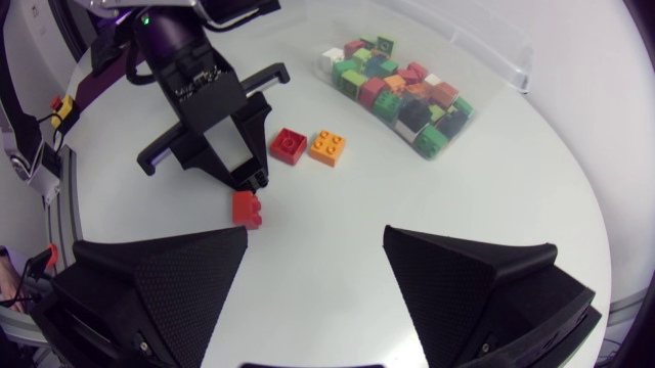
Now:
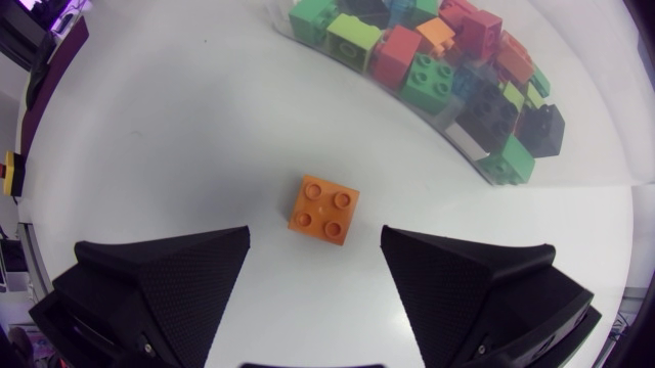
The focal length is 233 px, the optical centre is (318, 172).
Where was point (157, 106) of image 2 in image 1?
hidden
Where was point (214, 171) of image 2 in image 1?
[274, 130]
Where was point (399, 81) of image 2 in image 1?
[371, 102]
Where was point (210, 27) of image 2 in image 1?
hidden
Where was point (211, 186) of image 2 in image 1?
[271, 137]
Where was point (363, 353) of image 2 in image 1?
[342, 242]
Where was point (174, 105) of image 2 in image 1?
hidden
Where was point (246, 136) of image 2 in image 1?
[294, 119]
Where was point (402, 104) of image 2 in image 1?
[375, 117]
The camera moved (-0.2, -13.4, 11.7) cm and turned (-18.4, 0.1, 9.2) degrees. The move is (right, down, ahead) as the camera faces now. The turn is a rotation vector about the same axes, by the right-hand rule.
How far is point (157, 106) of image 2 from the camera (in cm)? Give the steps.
Same point in image 1: hidden, so can't triangulate
Estimated depth ≈ 16.0 cm
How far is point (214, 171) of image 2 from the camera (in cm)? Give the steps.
Same point in image 1: (274, 130)
Lens distortion: too large to triangulate
Estimated depth ≈ 14.8 cm
